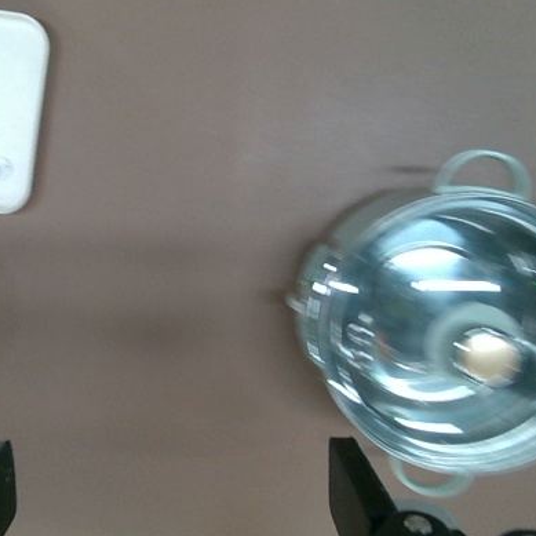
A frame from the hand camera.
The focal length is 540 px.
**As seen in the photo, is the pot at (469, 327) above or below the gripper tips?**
Above.

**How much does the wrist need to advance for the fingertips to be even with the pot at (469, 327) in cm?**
25.0 cm.

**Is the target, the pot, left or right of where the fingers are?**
Right.

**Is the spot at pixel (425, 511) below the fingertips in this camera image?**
Yes.

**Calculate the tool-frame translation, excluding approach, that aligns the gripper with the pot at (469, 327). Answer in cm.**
21.9 cm to the right and 2.7 cm down.

